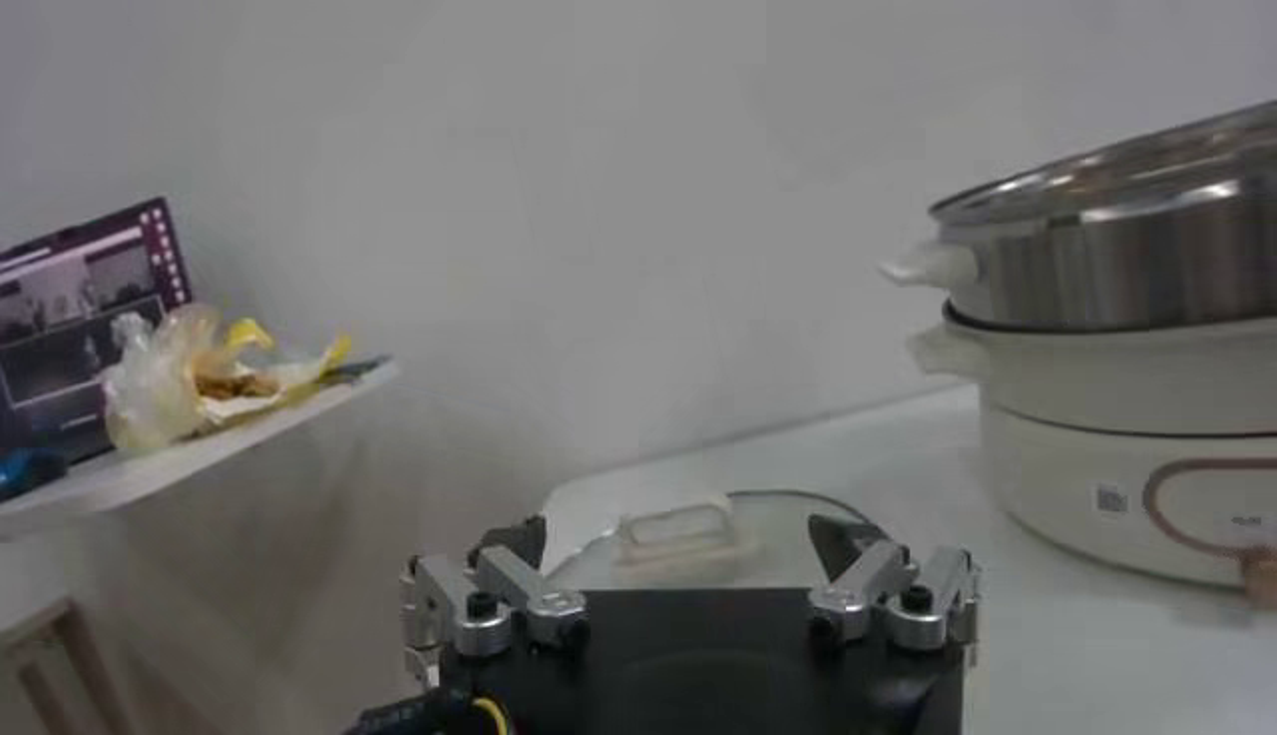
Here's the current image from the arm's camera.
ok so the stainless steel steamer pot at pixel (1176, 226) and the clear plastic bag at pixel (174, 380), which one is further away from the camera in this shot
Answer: The clear plastic bag
